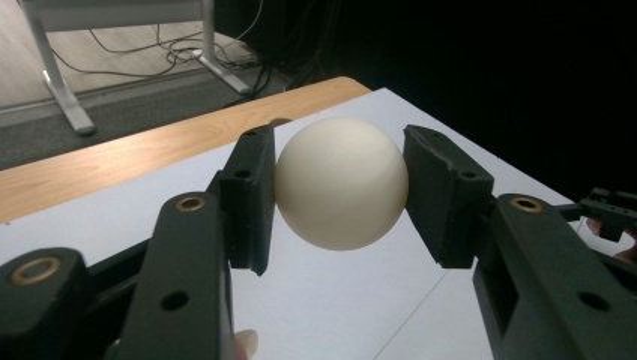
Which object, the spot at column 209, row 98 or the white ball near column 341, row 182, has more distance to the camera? The spot at column 209, row 98.
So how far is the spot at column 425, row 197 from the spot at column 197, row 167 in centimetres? About 34.8 centimetres.
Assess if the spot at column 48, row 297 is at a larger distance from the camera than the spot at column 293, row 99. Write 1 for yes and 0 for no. 0
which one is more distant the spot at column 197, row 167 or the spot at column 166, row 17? The spot at column 166, row 17.
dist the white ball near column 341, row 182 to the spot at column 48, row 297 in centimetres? About 7.0 centimetres.
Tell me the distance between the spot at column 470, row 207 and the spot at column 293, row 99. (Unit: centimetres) About 54.4 centimetres.
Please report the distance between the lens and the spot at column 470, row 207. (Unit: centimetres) About 8.3 centimetres.
